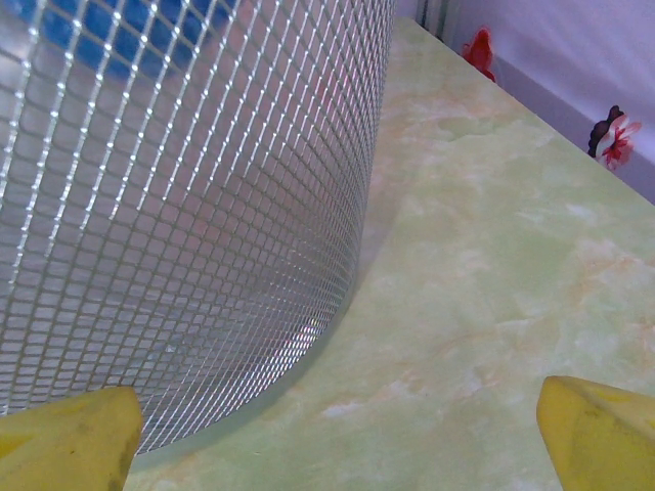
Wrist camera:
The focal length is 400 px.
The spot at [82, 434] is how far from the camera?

About 74mm

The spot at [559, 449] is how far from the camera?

About 86mm

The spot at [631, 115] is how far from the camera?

About 284mm

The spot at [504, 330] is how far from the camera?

About 175mm

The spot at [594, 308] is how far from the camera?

About 183mm

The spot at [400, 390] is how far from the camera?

About 158mm

